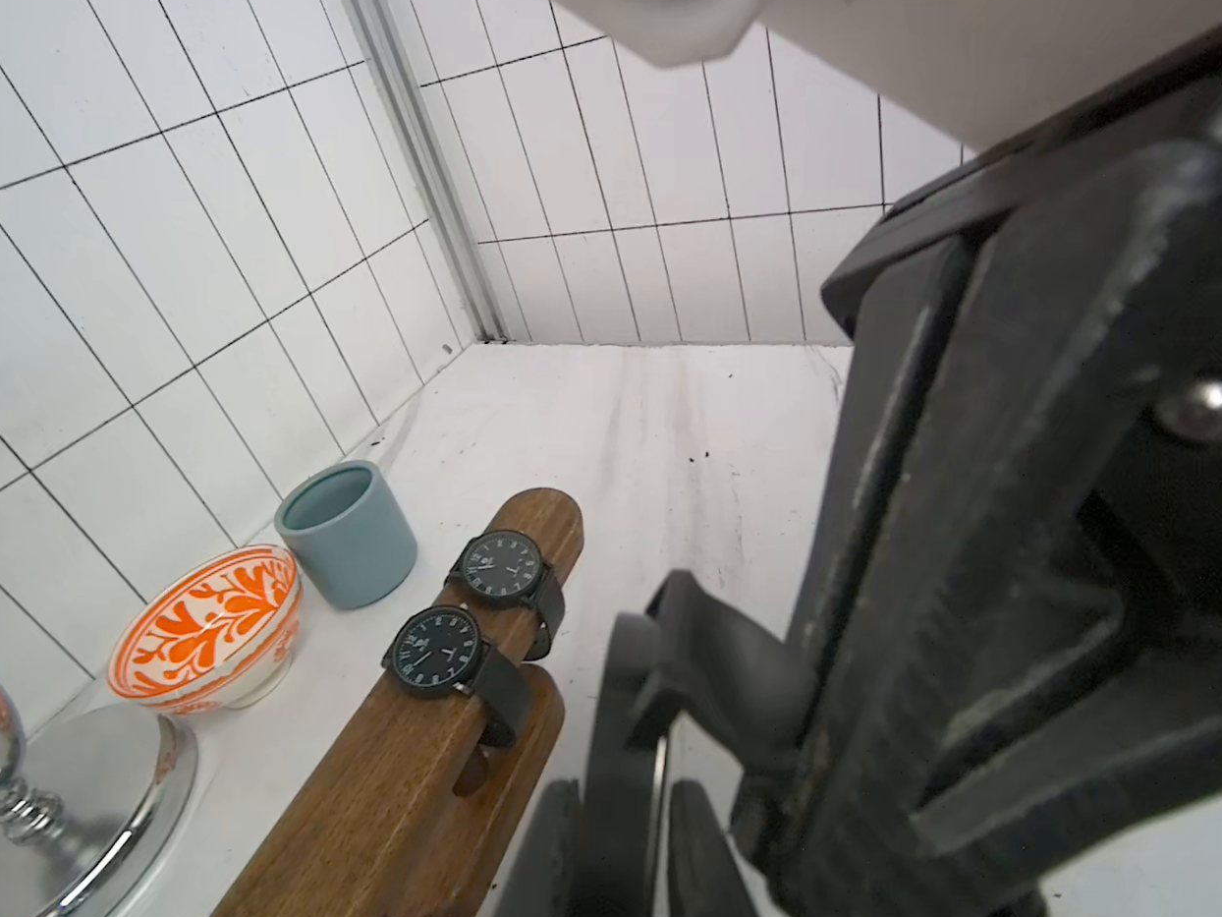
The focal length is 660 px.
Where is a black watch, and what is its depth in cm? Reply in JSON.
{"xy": [504, 570], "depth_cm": 31.3}
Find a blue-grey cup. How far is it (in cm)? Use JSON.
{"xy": [340, 521], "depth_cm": 43.2}
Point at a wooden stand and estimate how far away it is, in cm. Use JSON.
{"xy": [373, 824], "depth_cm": 23.9}
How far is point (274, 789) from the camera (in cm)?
35.8
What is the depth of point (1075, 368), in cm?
6.1
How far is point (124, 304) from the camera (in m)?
0.523
